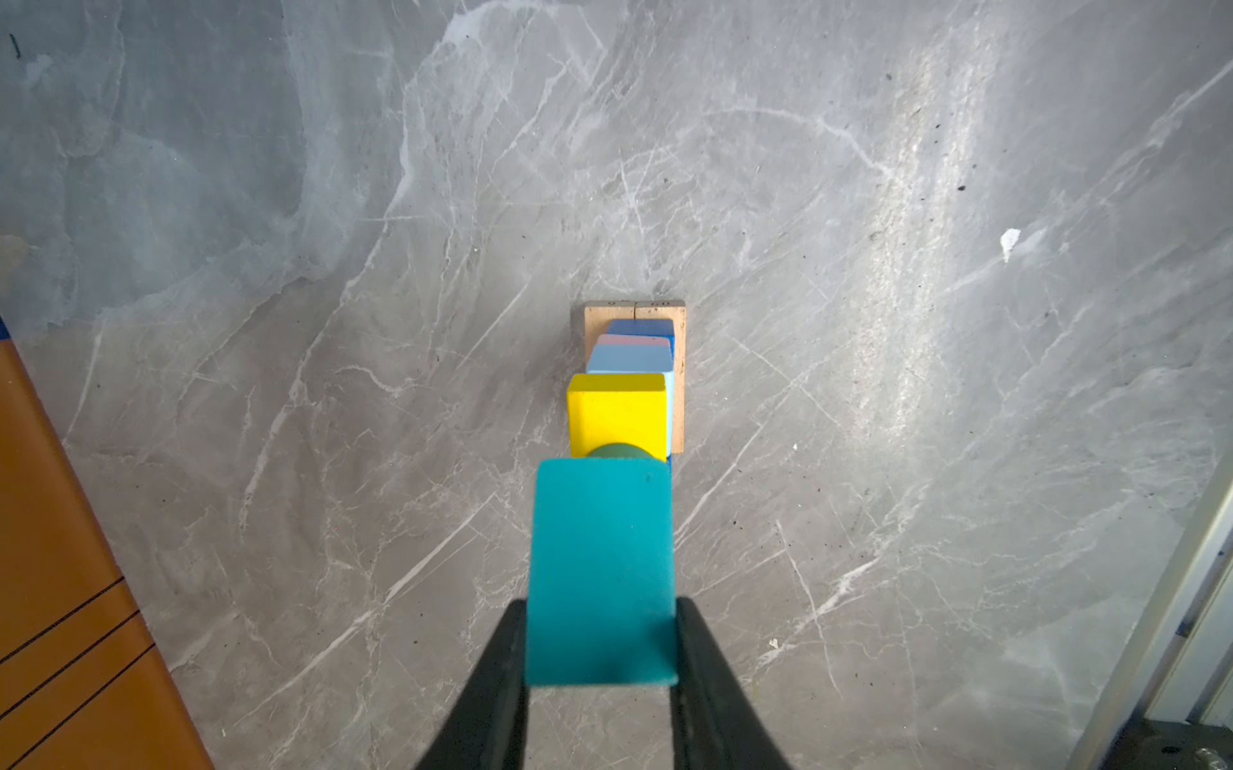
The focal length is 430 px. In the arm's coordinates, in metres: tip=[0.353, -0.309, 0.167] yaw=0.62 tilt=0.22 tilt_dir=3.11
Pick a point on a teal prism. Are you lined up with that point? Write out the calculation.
Teal prism: pixel (601, 566)
Where the gripper would land: (597, 626)
Gap right in the image ≈ 0.002 m
Gap up in the image ≈ 0.016 m
Image right, in the arm's axes = (cos(yaw), sin(yaw)) = (cos(0.62), sin(0.62)) = (0.814, 0.581)
Image up, in the arm's axes = (-sin(yaw), cos(yaw)) = (-0.581, 0.814)
Move = gap right × image right + gap up × image up = 0.002 × (0.814, 0.581) + 0.016 × (-0.581, 0.814) = (-0.008, 0.014) m
New position = tip + move = (0.353, -0.309) + (-0.008, 0.014) = (0.345, -0.295) m
Distance to move = √((-0.008)² + 0.014²) = 0.016 m
Lined up (within 0.02 m)? 0.016 < 0.02, so yes
